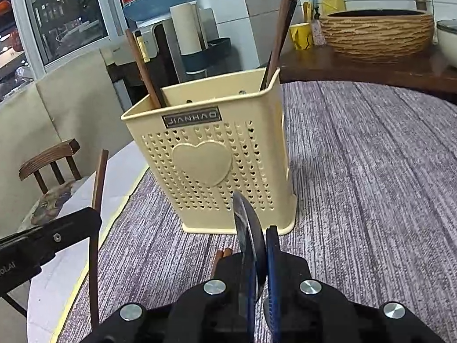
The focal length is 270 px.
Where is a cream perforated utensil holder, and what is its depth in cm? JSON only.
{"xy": [216, 142], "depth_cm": 22.0}
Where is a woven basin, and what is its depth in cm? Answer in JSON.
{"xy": [385, 35], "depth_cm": 60.9}
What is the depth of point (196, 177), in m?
0.249
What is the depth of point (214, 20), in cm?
90.7
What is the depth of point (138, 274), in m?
0.264
